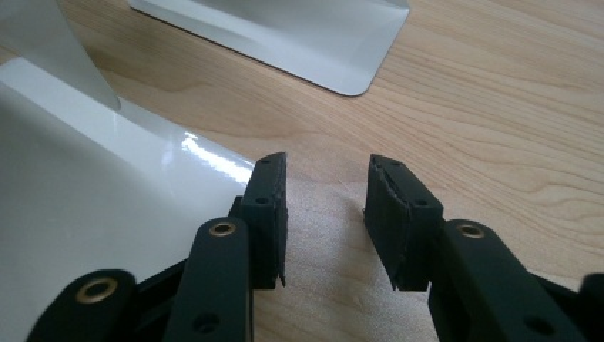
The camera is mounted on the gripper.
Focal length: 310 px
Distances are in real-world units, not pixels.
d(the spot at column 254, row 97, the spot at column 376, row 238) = 8.1 cm
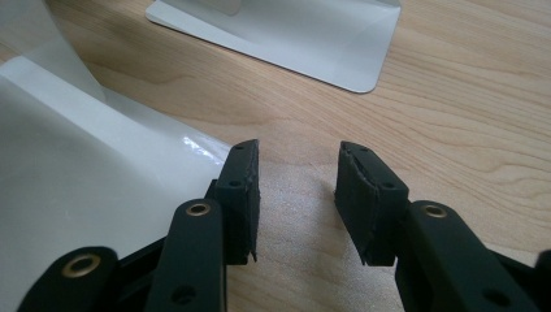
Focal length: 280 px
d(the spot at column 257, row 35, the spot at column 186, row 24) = 4.1 cm
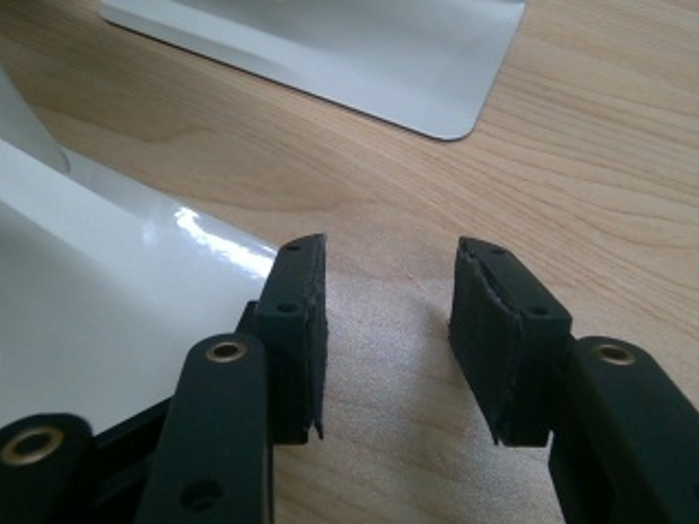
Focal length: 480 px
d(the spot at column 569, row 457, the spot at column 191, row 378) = 5.4 cm
